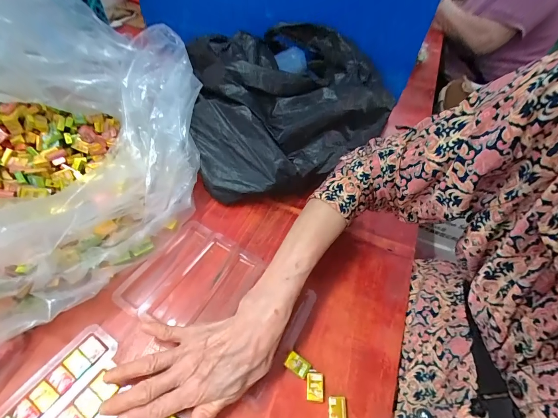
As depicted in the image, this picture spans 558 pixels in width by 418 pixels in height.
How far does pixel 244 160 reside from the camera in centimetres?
42.0

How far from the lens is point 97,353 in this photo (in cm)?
30.7

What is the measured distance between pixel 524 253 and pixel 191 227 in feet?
1.203

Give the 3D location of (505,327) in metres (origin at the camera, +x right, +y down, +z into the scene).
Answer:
(0.194, 0.102, 0.251)

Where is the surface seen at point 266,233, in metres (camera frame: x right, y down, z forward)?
(-0.019, 0.036, 0.422)

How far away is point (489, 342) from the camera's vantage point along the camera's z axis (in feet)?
0.894

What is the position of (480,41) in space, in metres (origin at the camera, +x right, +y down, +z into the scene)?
(0.592, -0.491, 0.860)

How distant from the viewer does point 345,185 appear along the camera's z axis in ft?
1.082

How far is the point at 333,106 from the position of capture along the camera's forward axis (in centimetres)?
42.2

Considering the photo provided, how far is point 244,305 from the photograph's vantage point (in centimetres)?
29.1

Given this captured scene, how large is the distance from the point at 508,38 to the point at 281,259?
1.004m

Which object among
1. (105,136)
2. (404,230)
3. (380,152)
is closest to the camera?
(380,152)

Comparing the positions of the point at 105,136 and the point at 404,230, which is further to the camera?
the point at 105,136

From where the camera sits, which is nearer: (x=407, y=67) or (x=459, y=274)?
(x=459, y=274)

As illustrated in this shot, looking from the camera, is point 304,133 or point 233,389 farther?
point 304,133

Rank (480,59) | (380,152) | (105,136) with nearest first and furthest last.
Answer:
(380,152) < (105,136) < (480,59)

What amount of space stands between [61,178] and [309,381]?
0.423 metres

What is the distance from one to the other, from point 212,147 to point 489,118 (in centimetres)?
33.5

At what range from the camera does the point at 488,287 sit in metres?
0.272

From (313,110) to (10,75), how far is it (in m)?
0.445

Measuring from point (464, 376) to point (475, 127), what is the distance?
0.238 m

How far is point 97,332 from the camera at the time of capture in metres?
0.319

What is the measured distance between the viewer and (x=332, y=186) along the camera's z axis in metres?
0.335
